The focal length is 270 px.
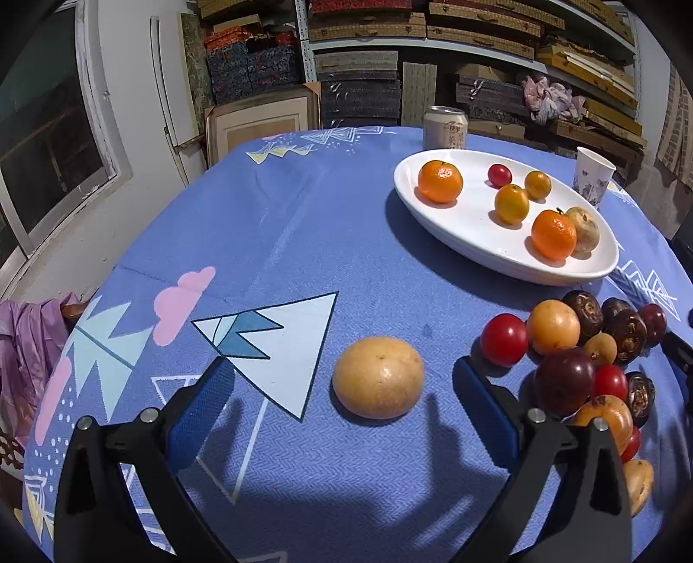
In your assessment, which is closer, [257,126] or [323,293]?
[323,293]

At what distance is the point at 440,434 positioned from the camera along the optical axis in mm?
116

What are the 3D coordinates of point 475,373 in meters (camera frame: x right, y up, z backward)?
(0.052, -0.034, -0.091)

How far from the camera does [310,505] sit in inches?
3.78

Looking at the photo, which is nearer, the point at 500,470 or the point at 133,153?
the point at 500,470

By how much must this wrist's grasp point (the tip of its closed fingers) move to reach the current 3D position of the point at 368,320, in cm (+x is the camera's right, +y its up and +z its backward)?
(1.7, 1.2, -4.2)

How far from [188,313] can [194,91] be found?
1.528 m

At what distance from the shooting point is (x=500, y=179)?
0.881 ft

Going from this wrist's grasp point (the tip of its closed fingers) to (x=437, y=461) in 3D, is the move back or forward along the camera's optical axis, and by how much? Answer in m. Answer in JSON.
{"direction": "back", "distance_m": 0.025}

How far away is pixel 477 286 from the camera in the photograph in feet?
0.599

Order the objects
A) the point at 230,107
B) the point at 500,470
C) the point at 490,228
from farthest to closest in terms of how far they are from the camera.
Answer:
1. the point at 230,107
2. the point at 490,228
3. the point at 500,470

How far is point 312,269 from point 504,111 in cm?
134.3

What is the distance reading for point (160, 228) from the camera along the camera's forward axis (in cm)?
28.6

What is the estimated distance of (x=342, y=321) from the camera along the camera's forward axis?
174mm

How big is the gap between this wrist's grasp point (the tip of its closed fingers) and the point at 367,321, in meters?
0.046

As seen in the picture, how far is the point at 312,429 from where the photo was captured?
0.126 metres

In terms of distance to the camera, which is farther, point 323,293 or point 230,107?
point 230,107

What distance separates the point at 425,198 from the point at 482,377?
0.696 ft

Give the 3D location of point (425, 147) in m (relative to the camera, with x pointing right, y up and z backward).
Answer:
(0.121, 0.199, -0.335)

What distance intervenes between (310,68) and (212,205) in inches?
45.31

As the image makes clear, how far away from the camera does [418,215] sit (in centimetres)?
19.3

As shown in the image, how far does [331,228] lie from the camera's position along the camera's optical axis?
9.78 inches

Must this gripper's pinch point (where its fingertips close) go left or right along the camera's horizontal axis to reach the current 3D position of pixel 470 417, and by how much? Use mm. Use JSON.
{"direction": "right", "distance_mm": 52}

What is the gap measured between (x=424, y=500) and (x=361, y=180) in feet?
1.068

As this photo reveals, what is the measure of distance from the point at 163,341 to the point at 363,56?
4.430 feet

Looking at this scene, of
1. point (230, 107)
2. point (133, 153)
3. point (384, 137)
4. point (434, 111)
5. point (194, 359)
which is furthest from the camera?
point (230, 107)

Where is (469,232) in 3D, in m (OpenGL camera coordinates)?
(0.114, 0.048, -0.217)
